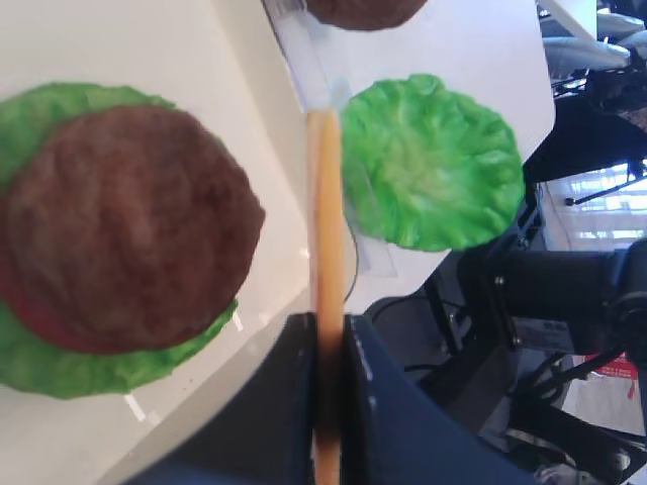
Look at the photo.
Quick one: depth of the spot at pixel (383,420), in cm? 7.3 cm, roughly.
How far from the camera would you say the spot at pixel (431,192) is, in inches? Its depth is about 11.9 in.
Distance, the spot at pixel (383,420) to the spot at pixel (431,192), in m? Around 0.241 m, point to point.
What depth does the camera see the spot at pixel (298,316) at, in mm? The camera is 115 mm from the spot at pixel (298,316).
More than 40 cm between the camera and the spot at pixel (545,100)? Yes.
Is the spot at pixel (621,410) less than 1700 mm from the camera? No.
